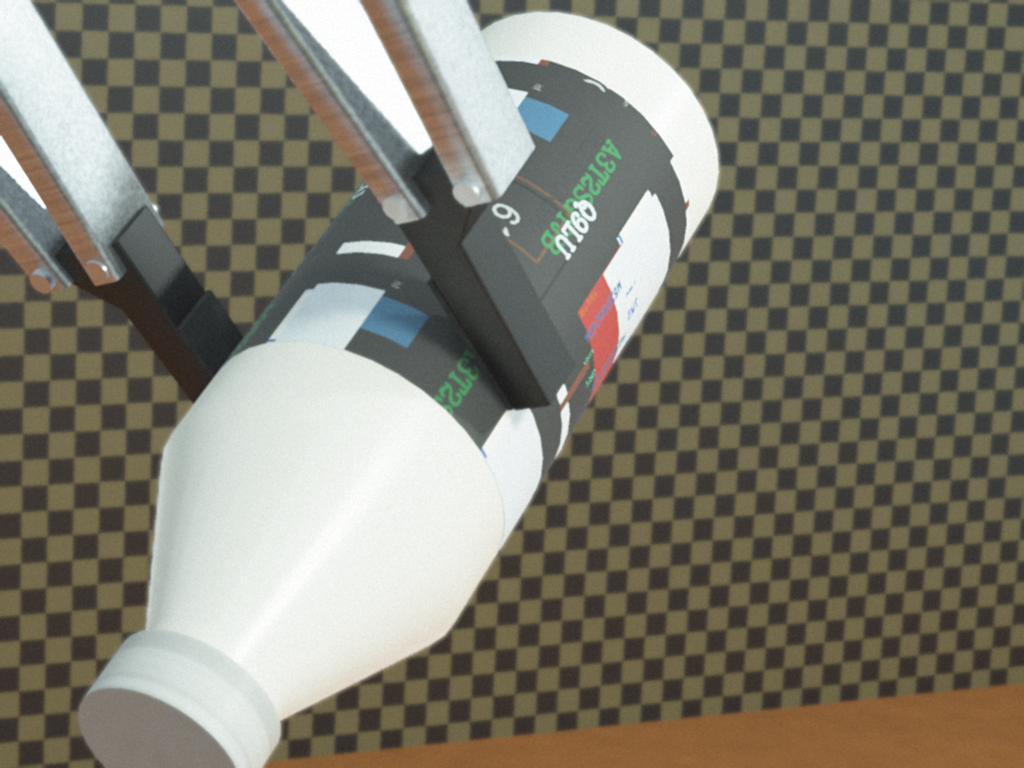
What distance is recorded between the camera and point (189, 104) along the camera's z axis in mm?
3240

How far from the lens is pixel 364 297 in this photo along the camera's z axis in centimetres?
45.7

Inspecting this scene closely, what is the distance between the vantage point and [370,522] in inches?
17.09

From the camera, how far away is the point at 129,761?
1.412ft

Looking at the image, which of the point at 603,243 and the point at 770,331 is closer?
the point at 603,243

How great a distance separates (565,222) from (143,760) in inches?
4.90

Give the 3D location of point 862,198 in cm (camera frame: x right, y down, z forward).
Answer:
(48.6, -25.7, 368.2)

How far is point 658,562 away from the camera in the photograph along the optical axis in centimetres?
365.1

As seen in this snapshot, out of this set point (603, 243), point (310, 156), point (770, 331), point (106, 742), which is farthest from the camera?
point (770, 331)

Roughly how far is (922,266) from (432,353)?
3352 mm

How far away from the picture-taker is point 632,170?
49.5cm

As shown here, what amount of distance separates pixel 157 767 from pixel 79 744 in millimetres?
2973

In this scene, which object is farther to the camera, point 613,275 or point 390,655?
point 613,275

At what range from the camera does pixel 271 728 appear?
1.396 feet

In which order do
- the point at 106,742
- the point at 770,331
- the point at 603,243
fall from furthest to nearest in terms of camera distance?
the point at 770,331
the point at 603,243
the point at 106,742

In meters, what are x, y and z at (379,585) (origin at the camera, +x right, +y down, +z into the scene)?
(-0.022, 0.033, 0.436)

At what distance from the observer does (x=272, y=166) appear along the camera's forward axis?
330.1cm

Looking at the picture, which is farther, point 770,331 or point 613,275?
point 770,331

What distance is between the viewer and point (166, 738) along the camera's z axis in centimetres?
42.1

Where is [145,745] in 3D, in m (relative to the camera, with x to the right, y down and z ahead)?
(-0.059, 0.058, 0.425)

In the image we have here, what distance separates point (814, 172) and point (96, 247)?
3.218 meters

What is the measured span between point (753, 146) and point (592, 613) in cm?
67.0

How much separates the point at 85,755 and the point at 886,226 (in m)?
1.314
